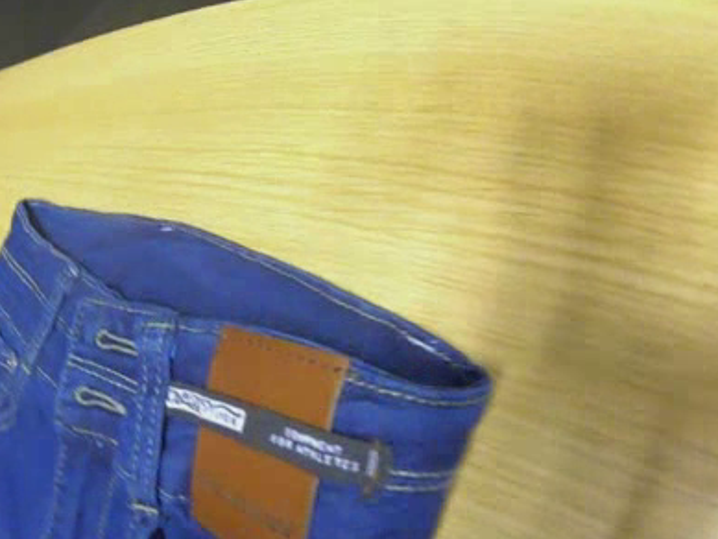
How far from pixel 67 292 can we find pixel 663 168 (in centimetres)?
22.7

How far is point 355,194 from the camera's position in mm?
187

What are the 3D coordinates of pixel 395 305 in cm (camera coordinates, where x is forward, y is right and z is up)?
(16.5, 1.0, -1.1)

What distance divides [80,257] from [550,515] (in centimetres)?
21.7

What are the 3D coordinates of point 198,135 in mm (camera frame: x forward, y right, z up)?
(241, -65, 67)

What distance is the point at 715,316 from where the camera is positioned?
0.405 feet

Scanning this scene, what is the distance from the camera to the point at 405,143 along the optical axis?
185 mm

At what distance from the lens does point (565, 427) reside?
0.131 metres

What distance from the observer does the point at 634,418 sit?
0.406ft

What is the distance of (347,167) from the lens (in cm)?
19.3

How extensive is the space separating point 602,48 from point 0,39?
1.936ft

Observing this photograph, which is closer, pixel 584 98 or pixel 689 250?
pixel 689 250

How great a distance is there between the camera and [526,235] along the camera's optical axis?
0.155 meters

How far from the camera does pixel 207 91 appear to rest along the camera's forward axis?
0.826 feet

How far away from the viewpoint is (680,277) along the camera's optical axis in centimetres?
13.1

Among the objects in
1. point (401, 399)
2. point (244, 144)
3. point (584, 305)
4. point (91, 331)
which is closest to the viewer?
point (401, 399)

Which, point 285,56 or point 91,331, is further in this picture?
point 285,56

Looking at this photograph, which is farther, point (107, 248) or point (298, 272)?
point (107, 248)

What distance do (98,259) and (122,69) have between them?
151 millimetres

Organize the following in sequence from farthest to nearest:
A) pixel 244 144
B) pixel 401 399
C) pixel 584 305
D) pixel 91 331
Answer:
pixel 244 144, pixel 91 331, pixel 584 305, pixel 401 399

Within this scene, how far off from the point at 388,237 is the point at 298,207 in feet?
0.125

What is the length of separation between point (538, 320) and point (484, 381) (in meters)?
0.024

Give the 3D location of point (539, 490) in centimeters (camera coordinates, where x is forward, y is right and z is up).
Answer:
(12.7, 4.5, -5.6)
